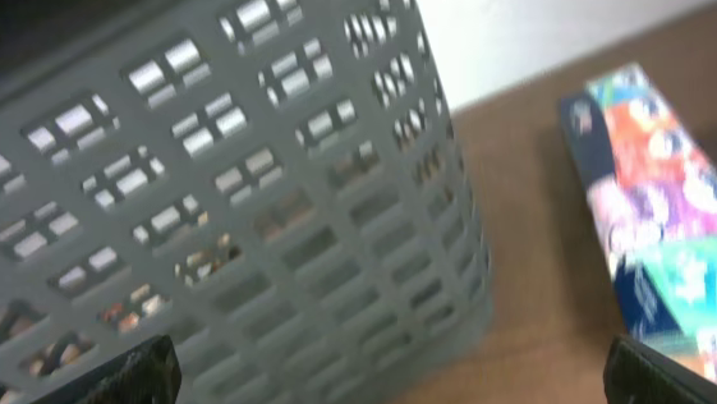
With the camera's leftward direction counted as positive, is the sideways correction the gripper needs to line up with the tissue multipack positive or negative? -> Negative
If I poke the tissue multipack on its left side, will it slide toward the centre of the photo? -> No
